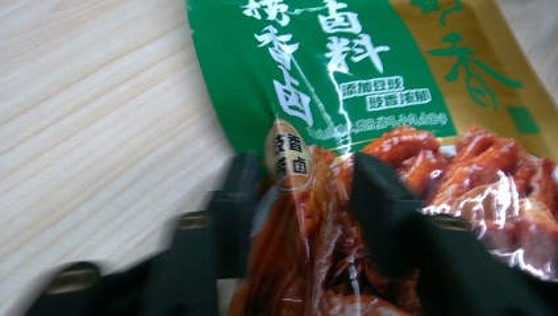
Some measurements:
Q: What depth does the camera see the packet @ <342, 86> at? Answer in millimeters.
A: 114 mm
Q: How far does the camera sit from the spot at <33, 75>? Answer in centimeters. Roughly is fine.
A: 14 cm
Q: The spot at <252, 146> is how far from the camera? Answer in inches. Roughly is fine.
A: 4 in
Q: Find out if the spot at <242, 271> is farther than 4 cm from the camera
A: Yep
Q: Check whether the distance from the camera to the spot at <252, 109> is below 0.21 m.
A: Yep
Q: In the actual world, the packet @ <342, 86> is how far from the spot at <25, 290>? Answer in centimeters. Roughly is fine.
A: 14 cm
